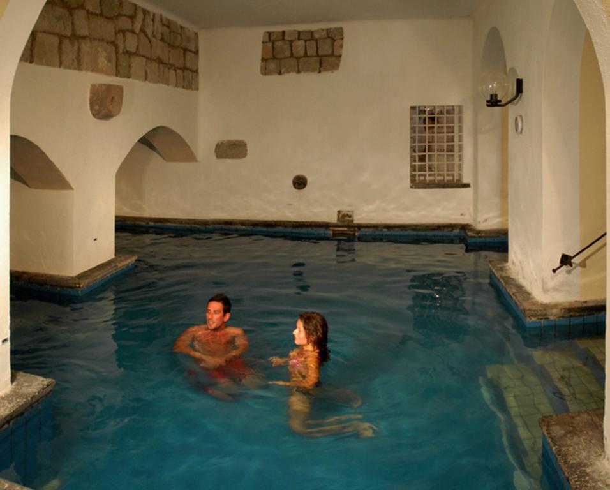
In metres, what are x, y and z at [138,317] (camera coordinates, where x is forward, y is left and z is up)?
(6.76, 1.56, -0.68)

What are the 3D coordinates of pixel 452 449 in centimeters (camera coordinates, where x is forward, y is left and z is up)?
(397, -81, -112)

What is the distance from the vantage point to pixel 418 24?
1152 cm

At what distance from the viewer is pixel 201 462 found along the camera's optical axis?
3863mm

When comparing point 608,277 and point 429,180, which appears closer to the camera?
point 608,277

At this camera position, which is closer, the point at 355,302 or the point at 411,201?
the point at 355,302

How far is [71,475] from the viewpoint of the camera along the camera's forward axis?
12.2 feet

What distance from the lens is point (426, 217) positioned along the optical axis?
470 inches

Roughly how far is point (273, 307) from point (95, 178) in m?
2.78

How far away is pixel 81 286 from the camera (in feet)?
24.9

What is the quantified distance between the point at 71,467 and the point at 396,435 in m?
1.80

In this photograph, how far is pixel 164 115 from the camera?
420 inches

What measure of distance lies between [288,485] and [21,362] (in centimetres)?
281

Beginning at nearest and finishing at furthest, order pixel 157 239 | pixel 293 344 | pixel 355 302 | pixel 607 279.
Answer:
1. pixel 607 279
2. pixel 293 344
3. pixel 355 302
4. pixel 157 239

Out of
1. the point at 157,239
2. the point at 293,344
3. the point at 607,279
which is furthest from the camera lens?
the point at 157,239

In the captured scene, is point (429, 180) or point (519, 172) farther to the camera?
point (429, 180)

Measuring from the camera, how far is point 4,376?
4.16 metres

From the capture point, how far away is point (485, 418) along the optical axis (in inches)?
172

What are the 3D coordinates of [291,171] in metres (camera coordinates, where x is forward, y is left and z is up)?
(12.30, 0.23, 1.25)

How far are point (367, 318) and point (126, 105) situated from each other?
4.50m

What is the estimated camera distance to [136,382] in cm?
508

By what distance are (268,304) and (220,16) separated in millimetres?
5850

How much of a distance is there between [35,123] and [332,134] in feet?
19.5
